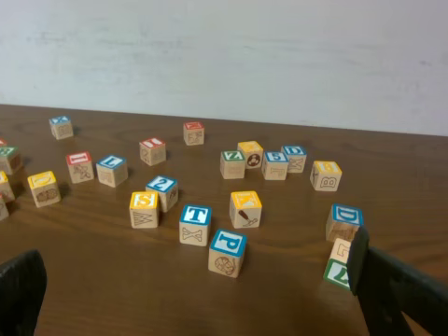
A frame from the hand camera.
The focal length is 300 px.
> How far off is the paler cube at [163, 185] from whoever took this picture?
About 36 centimetres.
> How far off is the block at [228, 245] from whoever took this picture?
About 28 centimetres.
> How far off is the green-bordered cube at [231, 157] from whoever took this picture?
About 42 centimetres.
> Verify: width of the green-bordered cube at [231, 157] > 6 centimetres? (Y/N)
N.
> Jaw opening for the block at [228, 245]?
Something like 3 centimetres.
